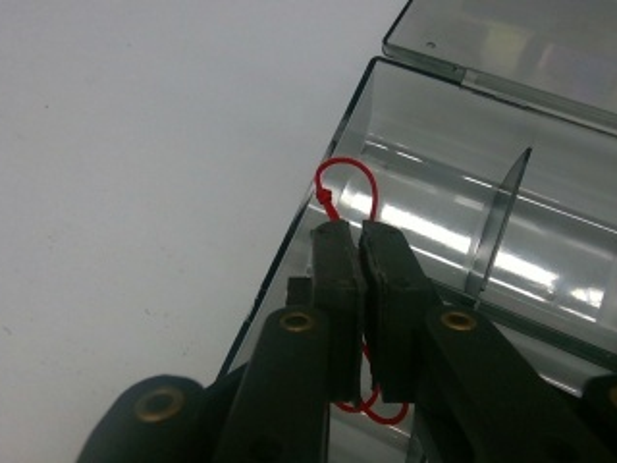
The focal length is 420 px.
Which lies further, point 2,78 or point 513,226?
point 2,78

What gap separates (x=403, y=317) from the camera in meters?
0.07

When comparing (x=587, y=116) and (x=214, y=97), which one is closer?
(x=587, y=116)

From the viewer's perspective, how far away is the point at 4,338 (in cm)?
16.8

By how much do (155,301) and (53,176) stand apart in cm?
7.9

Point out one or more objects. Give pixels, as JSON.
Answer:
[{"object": "clear smoky-grey box", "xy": [583, 240]}, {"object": "clear divided box", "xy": [525, 240]}]

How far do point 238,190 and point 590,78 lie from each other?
0.528ft

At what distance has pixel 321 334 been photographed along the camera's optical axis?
0.224 feet

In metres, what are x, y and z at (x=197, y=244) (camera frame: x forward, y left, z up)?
(0.173, 0.045, -0.005)

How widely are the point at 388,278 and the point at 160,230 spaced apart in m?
0.12

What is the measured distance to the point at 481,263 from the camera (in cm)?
15.3

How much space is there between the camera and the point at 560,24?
18.8 cm

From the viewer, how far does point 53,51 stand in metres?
0.21

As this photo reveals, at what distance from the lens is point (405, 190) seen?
0.17 meters

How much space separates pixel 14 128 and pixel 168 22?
90 millimetres

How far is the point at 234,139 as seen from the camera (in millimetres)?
187

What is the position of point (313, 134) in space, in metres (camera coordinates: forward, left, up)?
(0.184, -0.002, 0.043)

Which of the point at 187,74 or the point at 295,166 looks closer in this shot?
the point at 295,166
